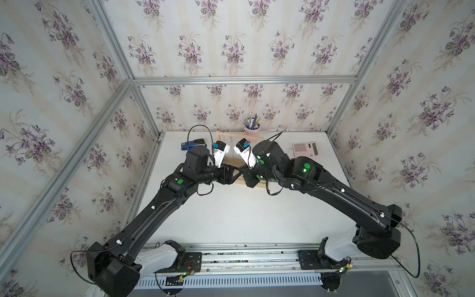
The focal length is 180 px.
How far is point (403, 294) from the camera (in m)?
0.692
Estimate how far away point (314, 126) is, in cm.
125.0
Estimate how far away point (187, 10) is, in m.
0.762
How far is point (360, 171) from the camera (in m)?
0.995
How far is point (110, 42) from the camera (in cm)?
79.4
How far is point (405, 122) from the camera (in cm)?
73.2
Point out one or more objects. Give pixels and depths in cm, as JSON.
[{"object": "pens in pink cup", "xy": [251, 123], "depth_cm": 113.7}]
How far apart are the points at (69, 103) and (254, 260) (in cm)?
91.7
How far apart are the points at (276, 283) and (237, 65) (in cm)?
100.1
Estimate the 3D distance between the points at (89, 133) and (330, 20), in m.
1.098
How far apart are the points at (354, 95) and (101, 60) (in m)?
1.267
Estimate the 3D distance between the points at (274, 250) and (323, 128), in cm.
87.7
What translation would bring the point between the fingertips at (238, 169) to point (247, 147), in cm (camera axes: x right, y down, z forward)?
2.7, -7.9, -10.9
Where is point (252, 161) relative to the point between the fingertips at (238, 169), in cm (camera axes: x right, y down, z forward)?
4.1, -3.9, -13.0
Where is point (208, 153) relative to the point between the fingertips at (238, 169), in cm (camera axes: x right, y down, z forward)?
-9.4, -6.2, -9.8
